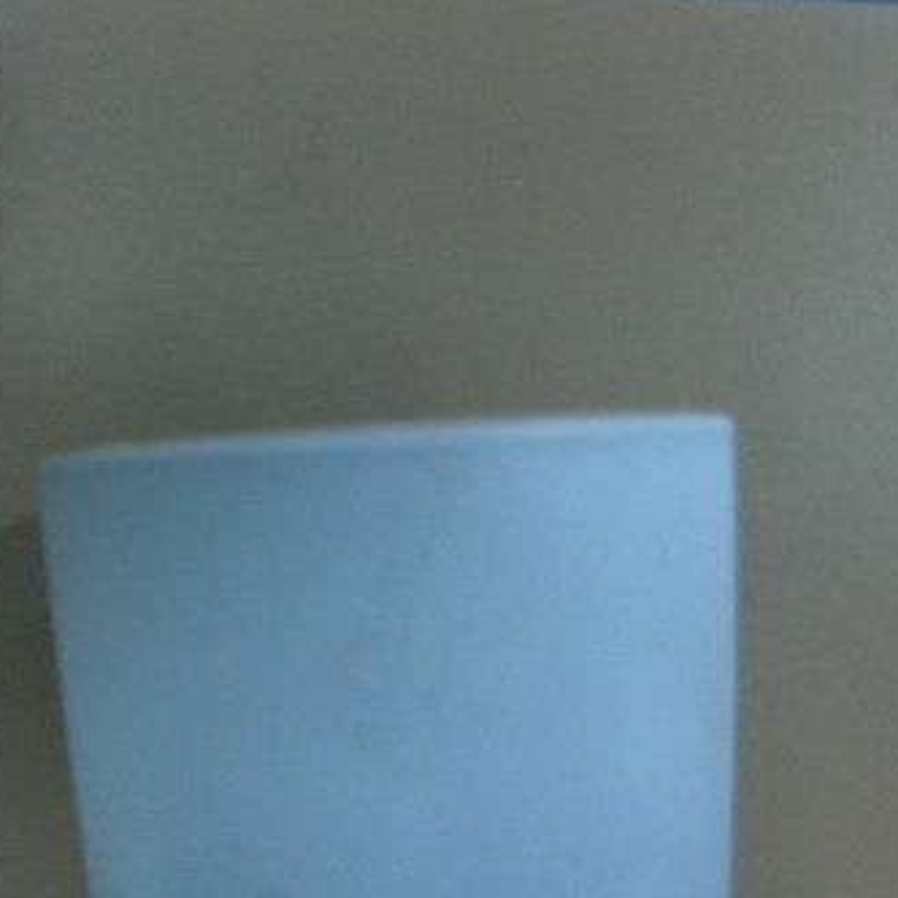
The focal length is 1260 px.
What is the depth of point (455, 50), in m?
0.197
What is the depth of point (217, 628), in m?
0.161
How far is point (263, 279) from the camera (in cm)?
19.0
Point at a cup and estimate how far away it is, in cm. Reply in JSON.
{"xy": [398, 674], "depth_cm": 15.8}
